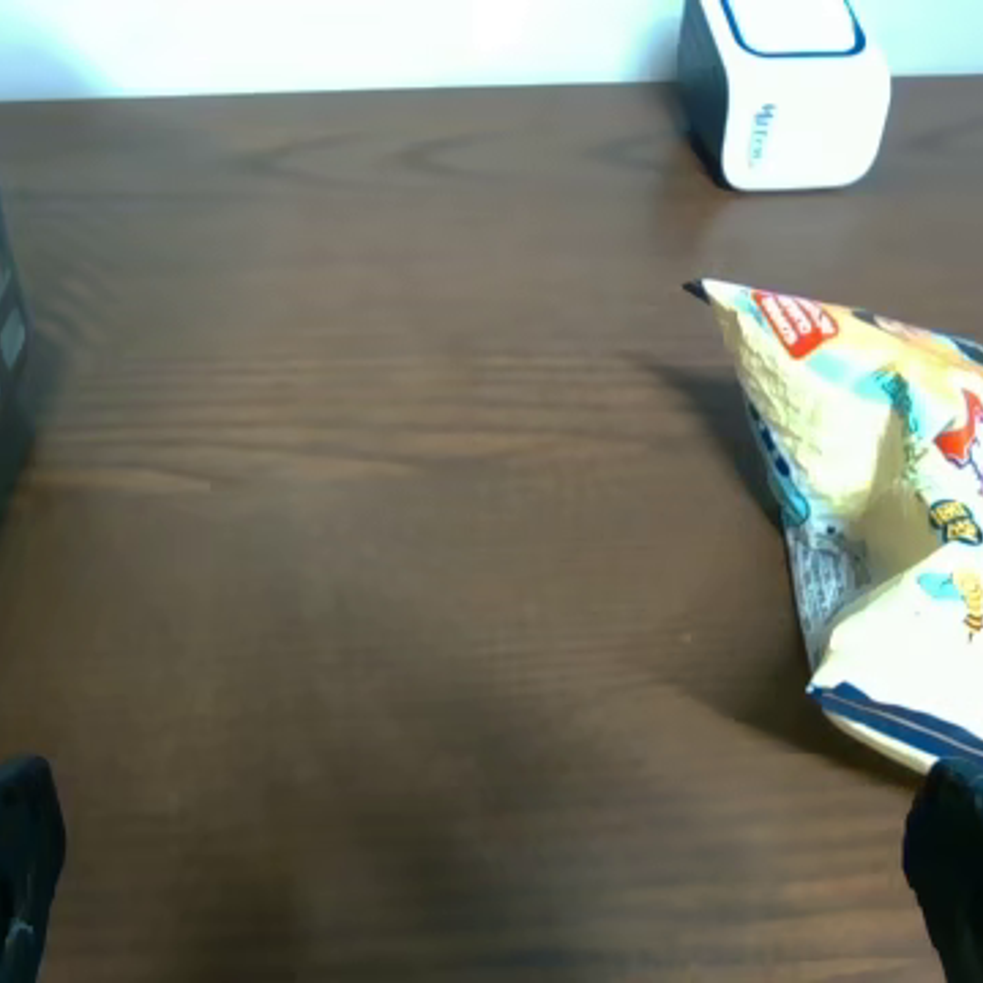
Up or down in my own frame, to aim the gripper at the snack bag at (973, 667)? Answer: down
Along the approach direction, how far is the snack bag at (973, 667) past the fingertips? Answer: 3.1 inches
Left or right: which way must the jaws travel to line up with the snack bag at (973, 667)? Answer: right
